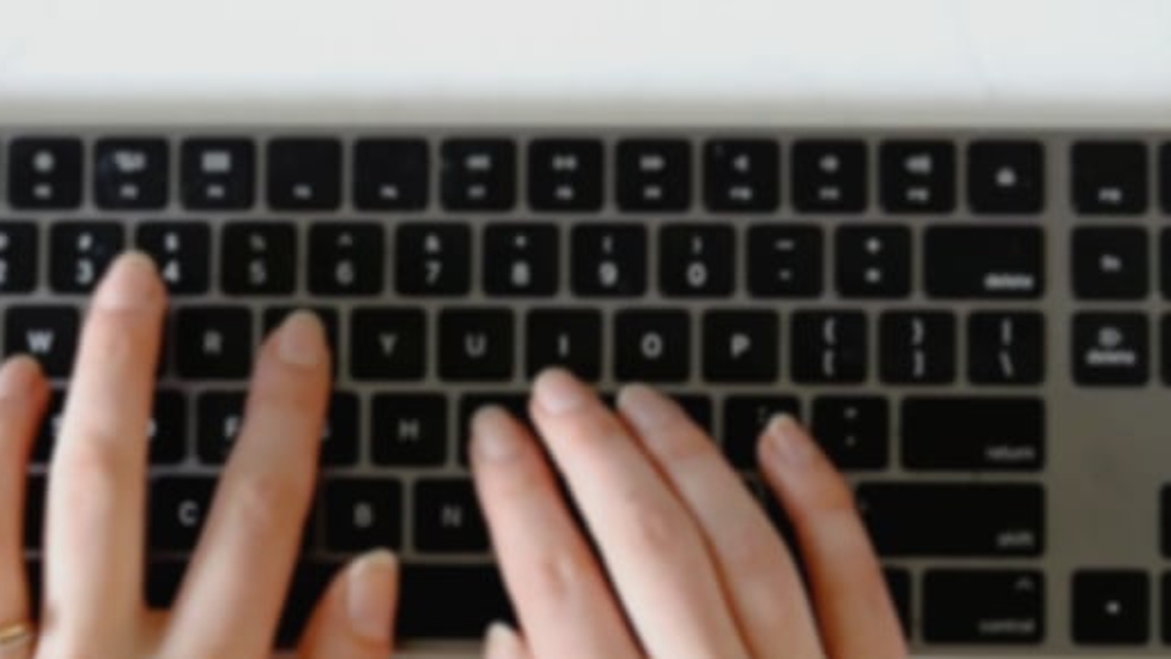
Report the depth value at the black keyboard key seen at (953, 519). In cm, please. Tell me briefly.
58.8 cm from the camera.
What depth would a depth sensor at the camera report for the spot at pixel (683, 296)? In cm, please. Tell me briefly.
The camera is 59.0 cm from the spot at pixel (683, 296).
i need the depth for the spot at pixel (203, 46)
In cm, please. Tell me briefly.
That's 60.5 cm.
Estimate how far from the lens the spot at pixel (692, 253) is. In cm, please. Tell me briefly.
Around 59.0 cm.
